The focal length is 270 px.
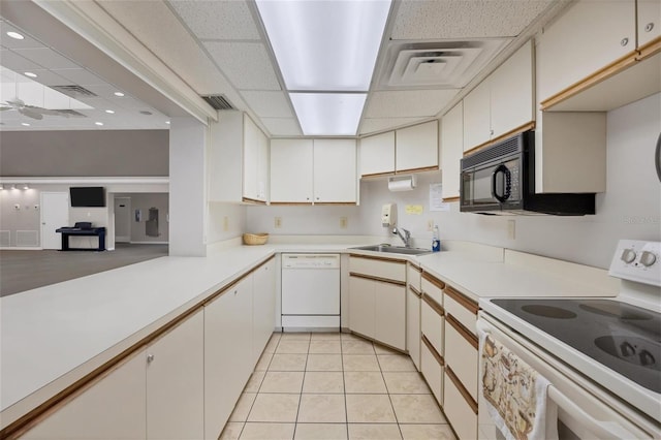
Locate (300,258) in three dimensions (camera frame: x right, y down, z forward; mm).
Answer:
(-330, 419, 2875)

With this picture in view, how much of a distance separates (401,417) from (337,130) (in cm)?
257

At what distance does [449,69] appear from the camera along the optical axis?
5.49 ft

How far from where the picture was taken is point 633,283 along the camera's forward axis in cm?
107

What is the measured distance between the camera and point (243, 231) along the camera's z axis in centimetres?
337

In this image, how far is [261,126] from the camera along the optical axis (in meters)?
2.80

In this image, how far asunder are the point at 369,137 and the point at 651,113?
2.19 m

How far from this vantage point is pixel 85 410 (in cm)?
63

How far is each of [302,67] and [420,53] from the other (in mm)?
720

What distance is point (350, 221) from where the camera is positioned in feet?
11.4

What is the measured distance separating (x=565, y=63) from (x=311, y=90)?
4.75ft

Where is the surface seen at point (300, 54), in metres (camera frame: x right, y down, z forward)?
(-0.18, -0.97, 1.55)

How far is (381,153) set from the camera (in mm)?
2918

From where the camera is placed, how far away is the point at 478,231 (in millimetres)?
2258

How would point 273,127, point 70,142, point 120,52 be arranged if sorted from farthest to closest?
point 70,142
point 273,127
point 120,52

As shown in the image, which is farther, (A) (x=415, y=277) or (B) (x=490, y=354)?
(A) (x=415, y=277)

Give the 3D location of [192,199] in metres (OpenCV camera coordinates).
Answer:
(-1.18, -0.17, 2.27)

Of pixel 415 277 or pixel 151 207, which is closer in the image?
pixel 415 277

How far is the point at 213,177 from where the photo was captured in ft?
7.85

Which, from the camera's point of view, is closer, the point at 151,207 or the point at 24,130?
the point at 24,130

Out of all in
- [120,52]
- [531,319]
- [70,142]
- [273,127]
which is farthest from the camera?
[70,142]

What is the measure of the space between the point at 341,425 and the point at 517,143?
1865 mm

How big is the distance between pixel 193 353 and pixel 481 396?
4.15 feet
